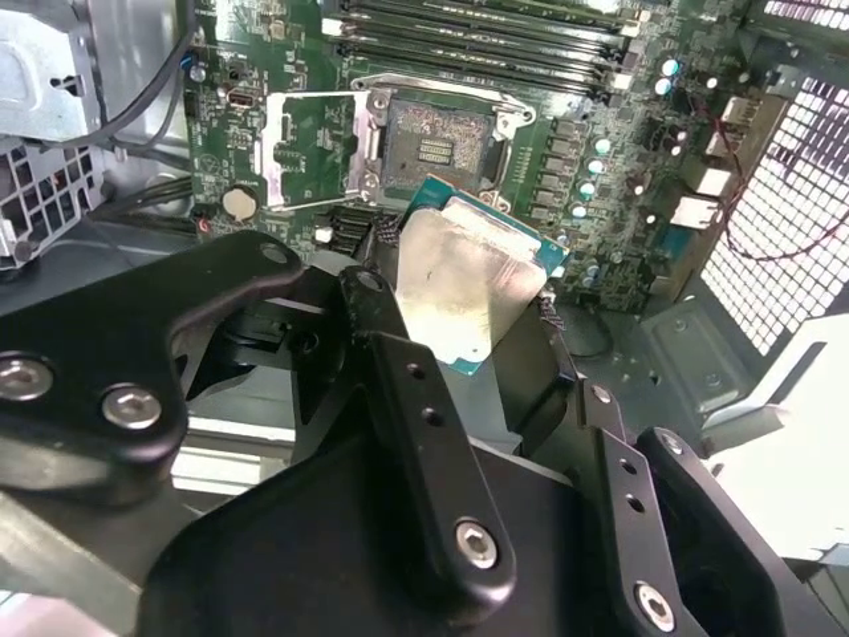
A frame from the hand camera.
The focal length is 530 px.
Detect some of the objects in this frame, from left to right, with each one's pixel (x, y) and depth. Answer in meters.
black cable: [146, 220]; 0.349 m
black cable: [166, 124]; 0.310 m
black cable: [171, 64]; 0.252 m
black cable: [181, 163]; 0.326 m
green motherboard: [309, 121]; 0.296 m

